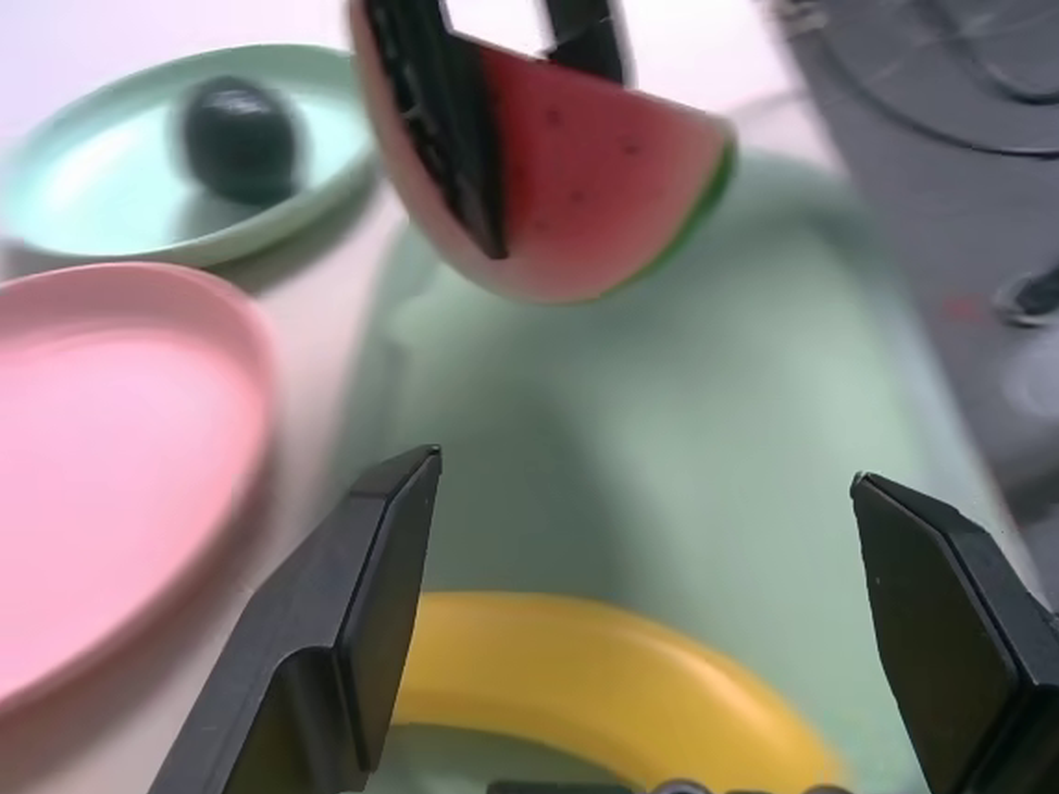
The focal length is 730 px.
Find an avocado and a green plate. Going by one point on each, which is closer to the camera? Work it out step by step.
Avocado: pixel (239, 139), depth ≈ 32.6 cm
Green plate: pixel (104, 206), depth ≈ 36.3 cm
Compare the depths: 32.6 < 36.3
Answer: avocado
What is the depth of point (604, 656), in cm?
16.6
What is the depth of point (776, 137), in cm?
35.6
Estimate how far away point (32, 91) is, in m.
0.471
